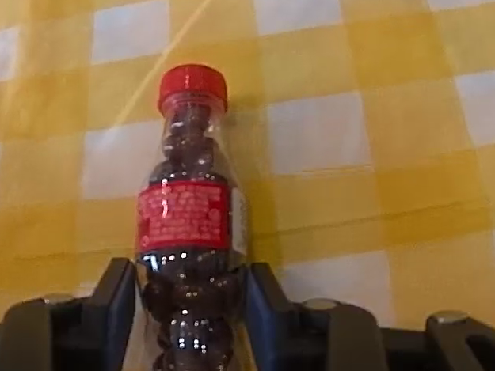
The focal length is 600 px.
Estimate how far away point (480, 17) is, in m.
0.190
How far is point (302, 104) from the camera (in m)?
0.191
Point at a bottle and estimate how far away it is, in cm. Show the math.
Position in the image: (189, 247)
Endpoints: (138, 229), (245, 229)
Size in pixels = 245 - 138 = 107 px
Actual size ≈ 2.6 cm
Depth = focal length * actual size / size in pixels = 600 * 2.6 / 107 = 14.6 cm
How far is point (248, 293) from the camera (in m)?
0.129
